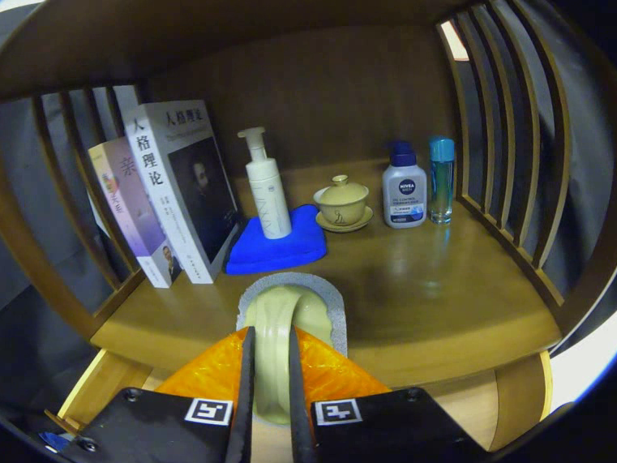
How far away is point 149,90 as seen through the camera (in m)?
0.355

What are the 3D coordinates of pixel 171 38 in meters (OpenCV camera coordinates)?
(-0.161, -0.278, 0.210)

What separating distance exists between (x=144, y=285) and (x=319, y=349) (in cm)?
32.8

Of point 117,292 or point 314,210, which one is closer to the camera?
point 117,292

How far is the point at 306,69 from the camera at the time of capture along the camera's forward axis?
0.334 m

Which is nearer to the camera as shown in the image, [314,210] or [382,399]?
[382,399]

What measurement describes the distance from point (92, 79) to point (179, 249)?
32.2cm

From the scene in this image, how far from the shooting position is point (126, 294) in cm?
30.4

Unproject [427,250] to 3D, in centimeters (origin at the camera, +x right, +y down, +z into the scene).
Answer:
(15.1, 2.8, 31.1)

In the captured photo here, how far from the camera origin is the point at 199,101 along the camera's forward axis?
1.078ft

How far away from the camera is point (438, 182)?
1.087 feet

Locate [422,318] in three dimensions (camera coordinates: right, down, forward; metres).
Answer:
(0.108, 0.092, 0.220)

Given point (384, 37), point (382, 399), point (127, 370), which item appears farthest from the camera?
point (384, 37)

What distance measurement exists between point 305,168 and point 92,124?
1.135 ft

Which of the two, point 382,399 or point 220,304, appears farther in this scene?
point 220,304

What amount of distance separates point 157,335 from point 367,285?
243 mm

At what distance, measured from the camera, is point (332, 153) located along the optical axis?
405mm

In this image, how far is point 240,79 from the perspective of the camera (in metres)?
0.347

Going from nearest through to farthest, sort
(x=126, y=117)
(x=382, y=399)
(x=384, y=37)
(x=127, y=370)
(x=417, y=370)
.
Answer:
(x=382, y=399), (x=417, y=370), (x=126, y=117), (x=127, y=370), (x=384, y=37)

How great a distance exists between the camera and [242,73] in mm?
341

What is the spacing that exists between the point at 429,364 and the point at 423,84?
41.6cm

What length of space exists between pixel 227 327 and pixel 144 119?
26.6 centimetres

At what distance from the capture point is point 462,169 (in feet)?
1.225
